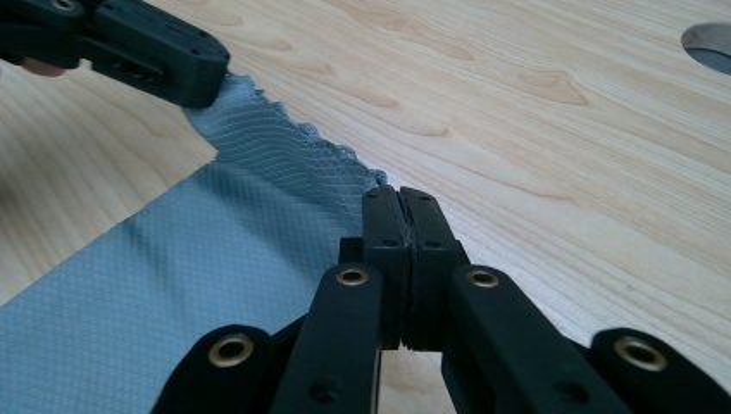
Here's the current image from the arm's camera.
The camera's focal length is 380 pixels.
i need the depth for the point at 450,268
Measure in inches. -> Roughly 3.0 inches from the viewpoint.
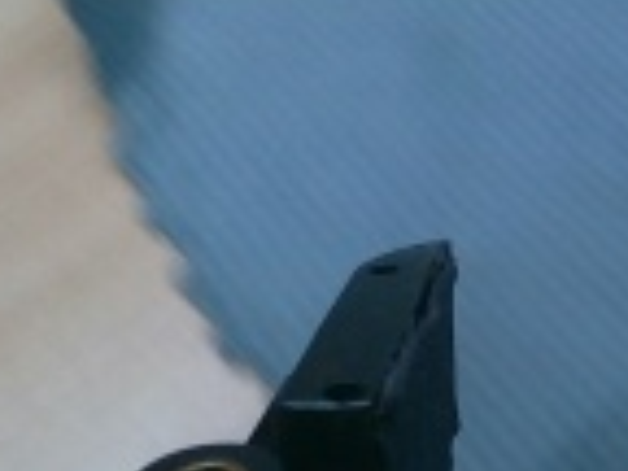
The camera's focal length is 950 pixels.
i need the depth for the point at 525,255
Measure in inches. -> Roughly 5.6 inches from the viewpoint.
